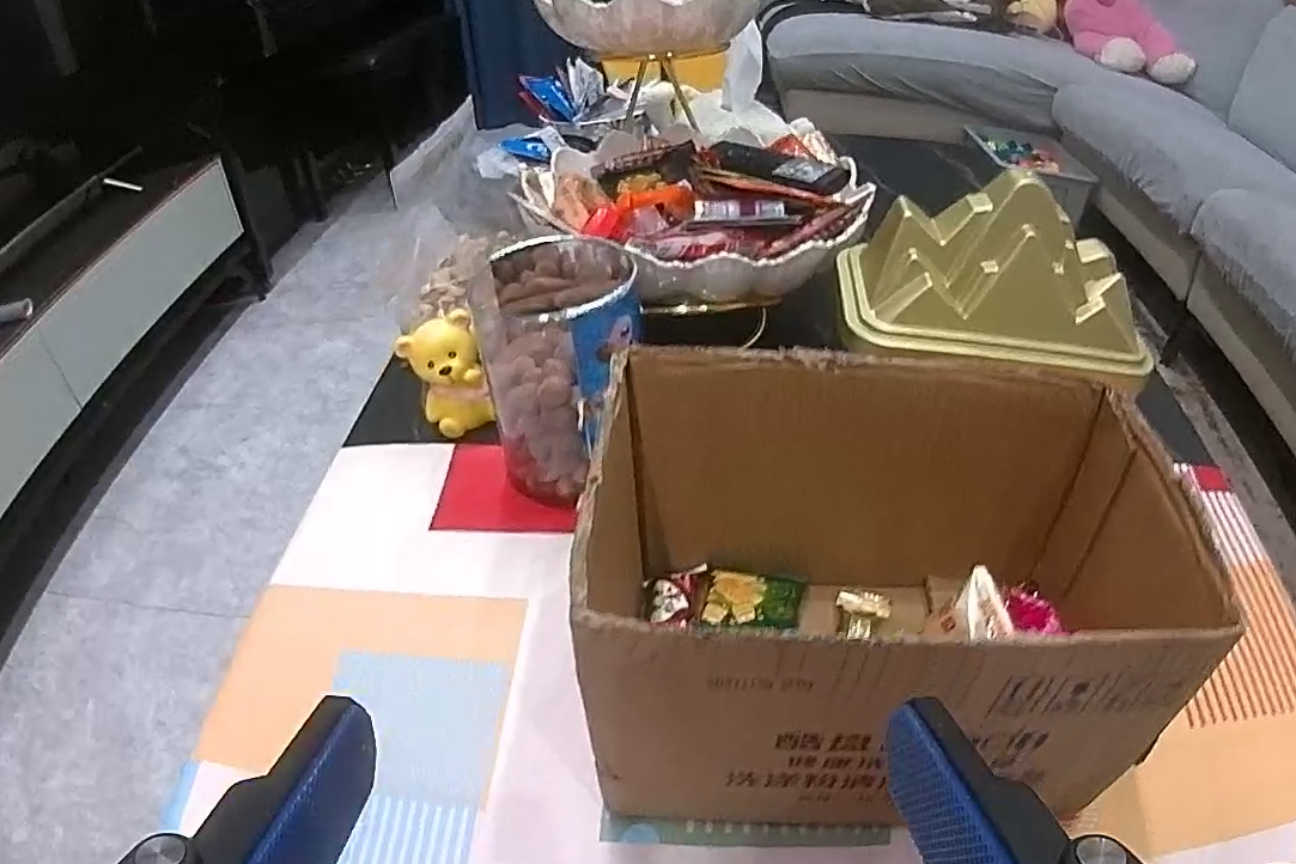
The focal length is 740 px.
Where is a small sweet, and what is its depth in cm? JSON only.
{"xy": [741, 598], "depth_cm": 36.6}
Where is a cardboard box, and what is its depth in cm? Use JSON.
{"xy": [833, 468], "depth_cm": 34.3}
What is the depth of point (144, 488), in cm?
117.0
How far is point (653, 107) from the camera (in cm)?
83.1
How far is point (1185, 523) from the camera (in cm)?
23.0
